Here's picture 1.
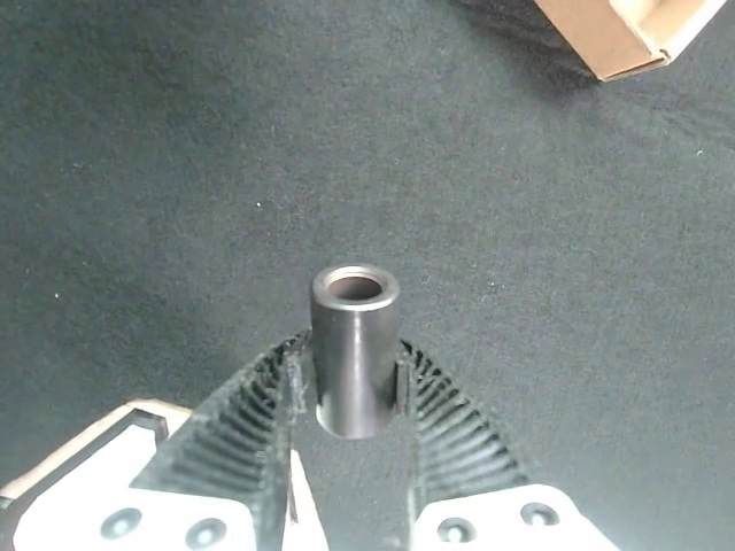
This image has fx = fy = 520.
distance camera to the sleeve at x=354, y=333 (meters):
0.11
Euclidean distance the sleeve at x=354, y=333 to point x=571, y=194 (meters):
0.17
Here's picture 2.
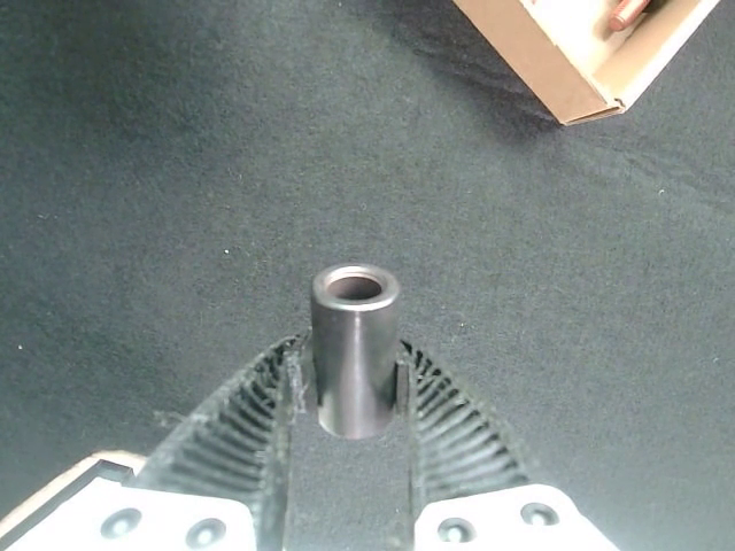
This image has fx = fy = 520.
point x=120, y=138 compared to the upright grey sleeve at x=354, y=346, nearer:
upright grey sleeve at x=354, y=346
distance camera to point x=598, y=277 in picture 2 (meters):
0.26
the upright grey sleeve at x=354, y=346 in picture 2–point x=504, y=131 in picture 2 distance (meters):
0.17
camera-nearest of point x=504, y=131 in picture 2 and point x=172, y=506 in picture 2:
point x=172, y=506 in picture 2
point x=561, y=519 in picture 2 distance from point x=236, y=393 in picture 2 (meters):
0.06
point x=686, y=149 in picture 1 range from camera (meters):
0.26
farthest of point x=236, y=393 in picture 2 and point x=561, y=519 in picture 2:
point x=236, y=393 in picture 2
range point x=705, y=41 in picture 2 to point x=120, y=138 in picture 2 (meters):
0.28
